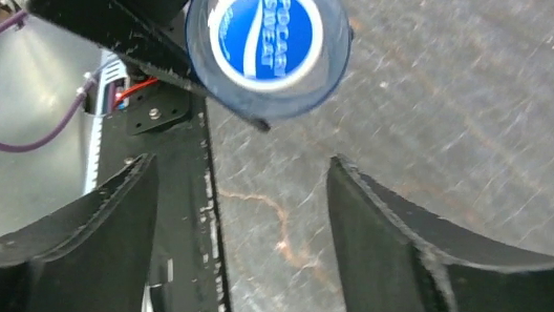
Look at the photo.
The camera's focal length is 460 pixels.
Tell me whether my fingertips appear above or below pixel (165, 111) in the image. below
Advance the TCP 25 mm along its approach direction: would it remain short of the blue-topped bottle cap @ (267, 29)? no
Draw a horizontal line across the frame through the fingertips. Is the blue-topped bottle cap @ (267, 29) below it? no
